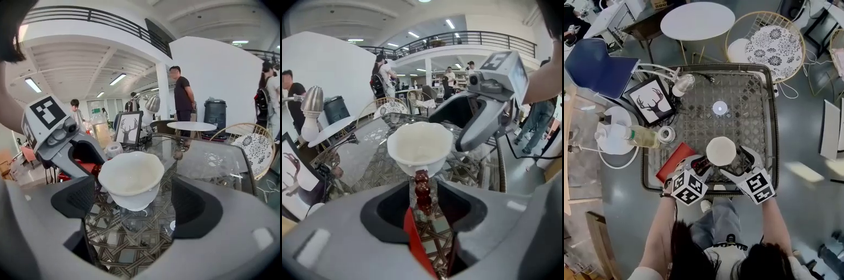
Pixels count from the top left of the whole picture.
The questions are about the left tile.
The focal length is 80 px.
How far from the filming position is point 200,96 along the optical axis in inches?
86.58

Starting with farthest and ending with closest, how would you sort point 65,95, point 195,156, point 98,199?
1. point 65,95
2. point 195,156
3. point 98,199

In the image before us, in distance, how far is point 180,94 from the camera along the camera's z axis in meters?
1.36

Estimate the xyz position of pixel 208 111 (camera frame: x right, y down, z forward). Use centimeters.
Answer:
(180.6, -73.3, 180.0)

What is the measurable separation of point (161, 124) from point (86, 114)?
511.1cm

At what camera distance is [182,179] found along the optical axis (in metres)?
0.07

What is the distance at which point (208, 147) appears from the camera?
329 mm

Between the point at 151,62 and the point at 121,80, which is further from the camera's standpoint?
the point at 121,80

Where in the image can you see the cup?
(130,179)

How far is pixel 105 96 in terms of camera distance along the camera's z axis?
451.5cm

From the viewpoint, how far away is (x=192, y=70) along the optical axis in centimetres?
205.6

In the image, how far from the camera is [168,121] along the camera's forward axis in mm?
1112

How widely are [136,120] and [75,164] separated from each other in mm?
368

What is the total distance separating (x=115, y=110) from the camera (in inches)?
194.61

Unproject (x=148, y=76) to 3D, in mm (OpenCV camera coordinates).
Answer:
(484, -3183, 3565)

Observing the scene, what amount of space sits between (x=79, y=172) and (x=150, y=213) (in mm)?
157

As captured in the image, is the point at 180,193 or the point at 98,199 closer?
the point at 180,193

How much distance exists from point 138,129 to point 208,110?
2382 mm
